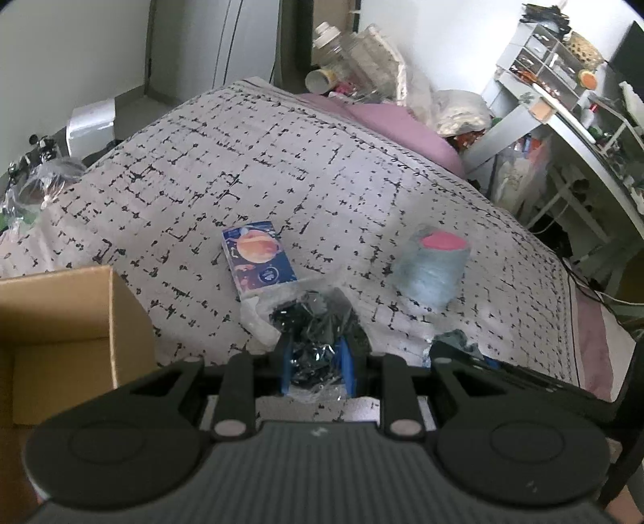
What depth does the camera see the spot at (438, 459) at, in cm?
It's roughly 4.8 cm from the lens.
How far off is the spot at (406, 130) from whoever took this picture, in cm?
The spot at (406, 130) sits about 53.1 cm away.
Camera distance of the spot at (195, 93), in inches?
Estimated at 42.9 in.
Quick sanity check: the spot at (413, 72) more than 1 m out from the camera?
no
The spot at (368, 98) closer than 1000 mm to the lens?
yes
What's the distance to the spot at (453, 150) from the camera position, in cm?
It's 54.0 cm away.
